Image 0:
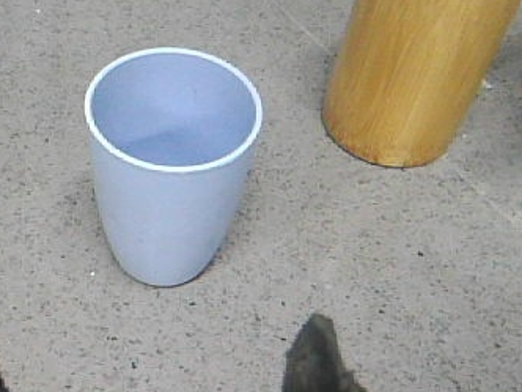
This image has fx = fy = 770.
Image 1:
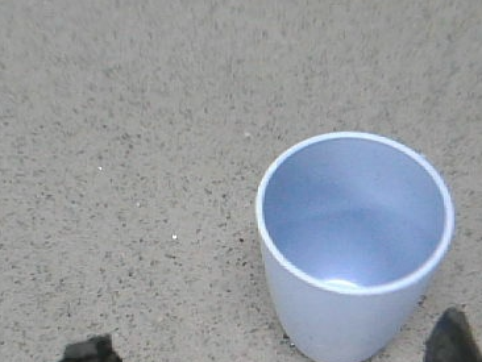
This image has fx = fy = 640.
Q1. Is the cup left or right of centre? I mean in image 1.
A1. right

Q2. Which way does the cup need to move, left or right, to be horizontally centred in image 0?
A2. right

